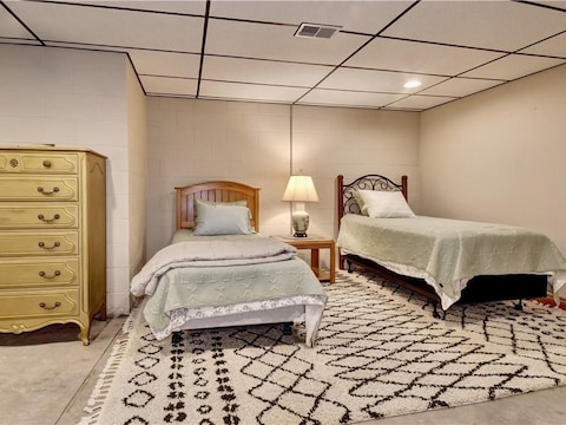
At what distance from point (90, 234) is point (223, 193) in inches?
83.1

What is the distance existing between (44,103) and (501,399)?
3512 mm

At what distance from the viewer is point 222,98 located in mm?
4307

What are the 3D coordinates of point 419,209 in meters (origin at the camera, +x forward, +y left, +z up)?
(5.29, -1.88, 0.04)

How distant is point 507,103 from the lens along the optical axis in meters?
3.92

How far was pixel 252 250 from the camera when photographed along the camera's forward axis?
2472mm

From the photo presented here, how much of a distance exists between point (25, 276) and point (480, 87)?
14.8 ft

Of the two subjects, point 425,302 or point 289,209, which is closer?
point 425,302

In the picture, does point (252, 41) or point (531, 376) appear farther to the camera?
point (252, 41)

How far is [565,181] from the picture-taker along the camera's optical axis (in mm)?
3391

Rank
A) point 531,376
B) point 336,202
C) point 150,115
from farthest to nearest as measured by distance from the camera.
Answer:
point 336,202
point 150,115
point 531,376

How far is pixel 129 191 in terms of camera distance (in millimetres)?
2979

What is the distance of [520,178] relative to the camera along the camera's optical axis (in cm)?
380

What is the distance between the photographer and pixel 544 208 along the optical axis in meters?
3.58

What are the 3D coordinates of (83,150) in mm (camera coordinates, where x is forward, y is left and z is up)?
(2268, 1291, 399)

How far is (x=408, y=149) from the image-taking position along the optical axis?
5.21m

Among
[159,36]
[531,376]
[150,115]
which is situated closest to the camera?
[531,376]

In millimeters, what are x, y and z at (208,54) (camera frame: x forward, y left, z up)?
(2925, 612, 1273)

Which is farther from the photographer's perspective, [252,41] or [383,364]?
[252,41]

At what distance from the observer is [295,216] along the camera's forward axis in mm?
4270

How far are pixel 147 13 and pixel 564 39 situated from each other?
2945 millimetres

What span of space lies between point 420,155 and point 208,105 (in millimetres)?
2971

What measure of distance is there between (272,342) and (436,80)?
9.89ft
